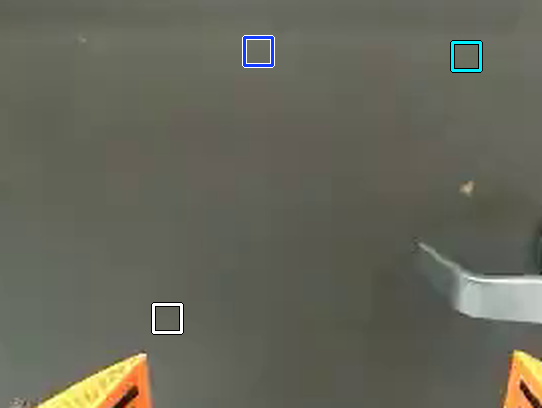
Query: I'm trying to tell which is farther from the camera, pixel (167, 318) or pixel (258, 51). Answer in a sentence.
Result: Pixel (167, 318) lies farther out.
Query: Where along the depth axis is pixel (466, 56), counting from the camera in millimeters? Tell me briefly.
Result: Maybe 260 mm.
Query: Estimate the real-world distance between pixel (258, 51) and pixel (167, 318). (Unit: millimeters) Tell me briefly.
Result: ~193 mm
